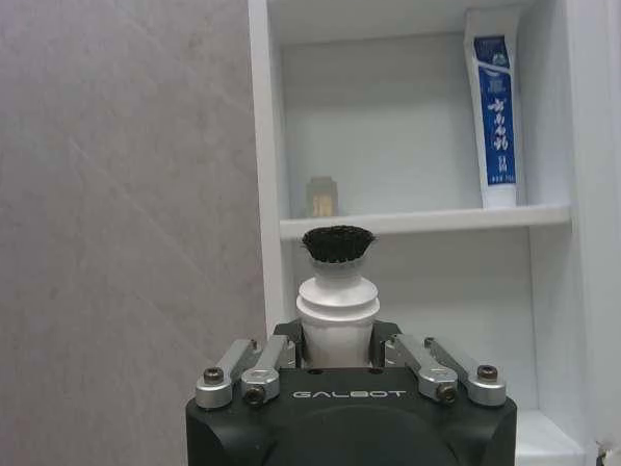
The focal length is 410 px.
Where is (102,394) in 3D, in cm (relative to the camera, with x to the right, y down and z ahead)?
(-25.8, 20.1, 50.0)

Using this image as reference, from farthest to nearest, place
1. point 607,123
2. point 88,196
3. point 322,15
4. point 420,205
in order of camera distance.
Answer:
point 88,196 > point 420,205 > point 322,15 > point 607,123

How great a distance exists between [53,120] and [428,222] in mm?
472

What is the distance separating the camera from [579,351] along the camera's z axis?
1.128ft

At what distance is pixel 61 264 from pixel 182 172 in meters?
0.19

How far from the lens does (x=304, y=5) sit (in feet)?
1.23

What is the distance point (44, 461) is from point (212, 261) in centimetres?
33.1

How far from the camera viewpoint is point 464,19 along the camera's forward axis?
16.17 inches

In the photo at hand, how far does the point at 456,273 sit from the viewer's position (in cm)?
44.4

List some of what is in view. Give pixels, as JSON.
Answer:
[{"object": "white bottle", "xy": [336, 296]}]

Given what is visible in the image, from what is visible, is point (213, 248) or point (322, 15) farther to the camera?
point (213, 248)

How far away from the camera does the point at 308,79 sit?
1.498ft

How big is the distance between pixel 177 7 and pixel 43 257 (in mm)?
351

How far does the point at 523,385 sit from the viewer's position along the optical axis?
43.4 centimetres

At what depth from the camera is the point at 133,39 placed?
0.50 metres

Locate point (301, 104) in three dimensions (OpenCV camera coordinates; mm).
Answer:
(-10, -144, 457)

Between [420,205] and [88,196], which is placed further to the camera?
[88,196]

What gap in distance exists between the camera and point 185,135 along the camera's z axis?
0.49 m
